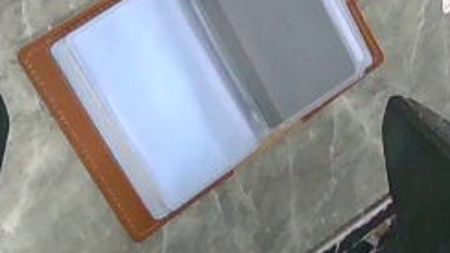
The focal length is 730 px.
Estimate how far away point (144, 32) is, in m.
0.324
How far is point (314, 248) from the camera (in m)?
0.371
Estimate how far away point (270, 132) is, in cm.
35.0
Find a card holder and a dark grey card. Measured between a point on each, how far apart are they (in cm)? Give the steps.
Card holder: pixel (168, 84), depth: about 32.8 cm
Dark grey card: pixel (283, 45), depth: about 34.8 cm
Offset across the image: about 5.6 cm
Depth offset = 34.8 - 32.8 = 2.0 cm
Straight-line distance = sqrt(offset across the image^2 + depth offset^2) = sqrt(5.6^2 + 2.0^2) = 5.9 cm
